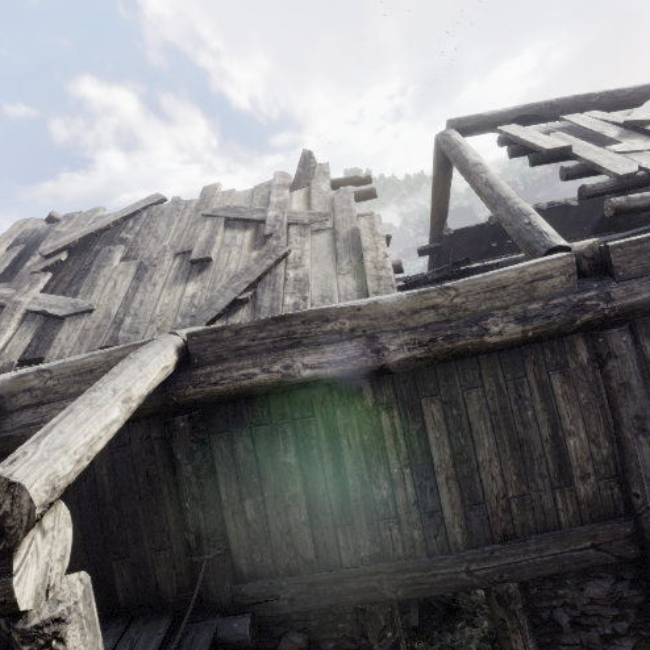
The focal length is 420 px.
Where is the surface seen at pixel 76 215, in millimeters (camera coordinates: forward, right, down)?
(9187, -5207, -2336)

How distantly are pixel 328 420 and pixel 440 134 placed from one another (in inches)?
271

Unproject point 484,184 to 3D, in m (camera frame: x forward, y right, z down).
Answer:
(6.49, 2.56, -2.24)

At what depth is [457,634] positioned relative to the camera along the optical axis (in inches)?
308

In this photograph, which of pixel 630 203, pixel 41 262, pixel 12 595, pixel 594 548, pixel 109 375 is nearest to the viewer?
pixel 12 595

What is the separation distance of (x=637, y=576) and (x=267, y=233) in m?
6.63

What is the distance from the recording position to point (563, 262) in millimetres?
4345

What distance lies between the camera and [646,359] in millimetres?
4306

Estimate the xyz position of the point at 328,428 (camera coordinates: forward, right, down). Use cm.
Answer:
(474, 5, 115)

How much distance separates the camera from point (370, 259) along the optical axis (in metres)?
6.12

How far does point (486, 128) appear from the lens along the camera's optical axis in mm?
8661

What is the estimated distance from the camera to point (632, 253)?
4.25 meters

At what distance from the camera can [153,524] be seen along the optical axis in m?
4.96

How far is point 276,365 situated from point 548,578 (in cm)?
375

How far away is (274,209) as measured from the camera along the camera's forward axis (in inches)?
300

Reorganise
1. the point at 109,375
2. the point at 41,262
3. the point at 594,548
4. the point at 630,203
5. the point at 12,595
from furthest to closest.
the point at 41,262 > the point at 630,203 > the point at 594,548 > the point at 109,375 > the point at 12,595

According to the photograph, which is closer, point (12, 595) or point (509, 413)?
point (12, 595)

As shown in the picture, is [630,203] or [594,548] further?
[630,203]

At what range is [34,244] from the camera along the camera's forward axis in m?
8.66

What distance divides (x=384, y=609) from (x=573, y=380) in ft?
10.7

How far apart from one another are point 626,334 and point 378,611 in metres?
4.00

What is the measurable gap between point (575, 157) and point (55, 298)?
840 cm

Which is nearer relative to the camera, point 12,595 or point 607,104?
point 12,595
